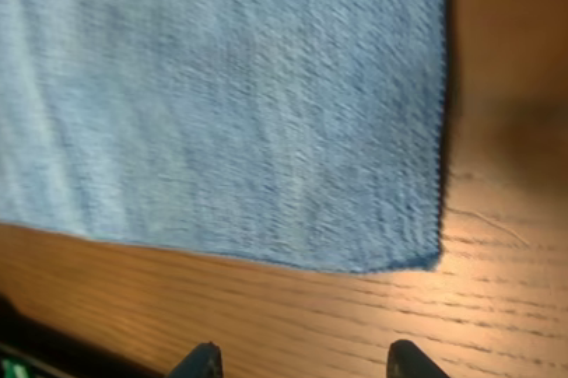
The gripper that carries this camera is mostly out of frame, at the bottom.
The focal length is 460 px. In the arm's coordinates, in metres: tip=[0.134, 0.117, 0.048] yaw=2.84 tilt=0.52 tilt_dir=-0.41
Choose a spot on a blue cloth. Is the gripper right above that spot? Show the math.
Blue cloth: pixel (181, 104)
Spot straight below the gripper: (395, 257)
Error right in the image ≈ -0.086 m
Error up in the image ≈ 0.041 m
Image right, in the arm's axes = (cos(yaw), sin(yaw)) = (cos(2.84), sin(2.84)) = (-0.955, 0.297)
Image up, in the arm's axes = (-sin(yaw), cos(yaw)) = (-0.297, -0.955)
Move = error right × image right + error up × image up = -0.086 × (-0.955, 0.297) + 0.041 × (-0.297, -0.955) = (0.070, -0.065) m
Goal = tip + move = (0.134, 0.117) + (0.070, -0.065) = (0.204, 0.052) m
Distance to move = √(0.070² + (-0.065)²) = 0.096 m
Lined up (within 0.02 m)? 0.096 ≥ 0.02, so no
